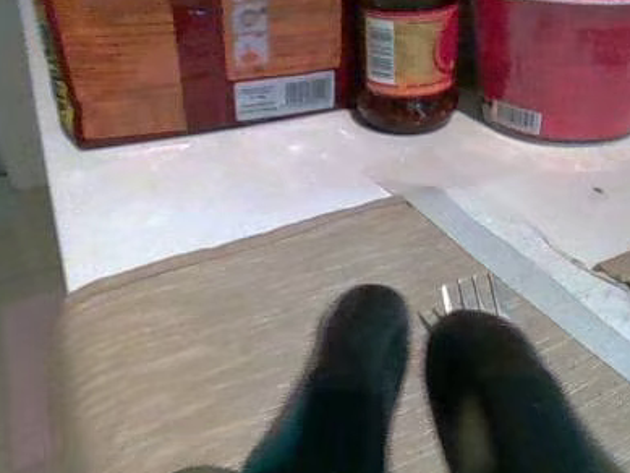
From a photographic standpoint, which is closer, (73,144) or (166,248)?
(166,248)

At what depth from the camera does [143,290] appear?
0.926ft

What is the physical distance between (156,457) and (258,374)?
1.83 inches

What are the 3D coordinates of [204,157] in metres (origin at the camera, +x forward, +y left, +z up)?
(0.387, 0.062, 0.045)

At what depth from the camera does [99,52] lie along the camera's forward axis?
14.52 inches

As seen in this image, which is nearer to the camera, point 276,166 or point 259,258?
point 259,258

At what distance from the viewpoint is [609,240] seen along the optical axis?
293 mm

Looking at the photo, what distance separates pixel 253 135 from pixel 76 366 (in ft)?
0.656

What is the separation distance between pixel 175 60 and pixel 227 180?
0.250 feet

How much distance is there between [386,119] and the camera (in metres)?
0.394

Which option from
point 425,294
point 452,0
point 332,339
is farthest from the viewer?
point 452,0

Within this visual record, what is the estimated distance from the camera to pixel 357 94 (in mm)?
424

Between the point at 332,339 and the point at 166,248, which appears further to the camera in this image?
the point at 166,248

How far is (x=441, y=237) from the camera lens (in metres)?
0.303

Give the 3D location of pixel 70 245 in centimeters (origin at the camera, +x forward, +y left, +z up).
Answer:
(31.9, 11.5, -0.5)

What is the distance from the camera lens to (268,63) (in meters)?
0.397

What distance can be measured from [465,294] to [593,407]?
72 millimetres

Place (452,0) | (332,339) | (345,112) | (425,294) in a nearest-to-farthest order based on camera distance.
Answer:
(332,339), (425,294), (452,0), (345,112)

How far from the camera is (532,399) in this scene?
0.074m

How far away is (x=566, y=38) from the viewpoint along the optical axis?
33.8 cm

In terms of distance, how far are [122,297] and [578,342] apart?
18.5cm

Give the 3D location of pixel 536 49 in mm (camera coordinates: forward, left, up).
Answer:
(349, -118, 99)

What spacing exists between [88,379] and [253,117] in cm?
21.7
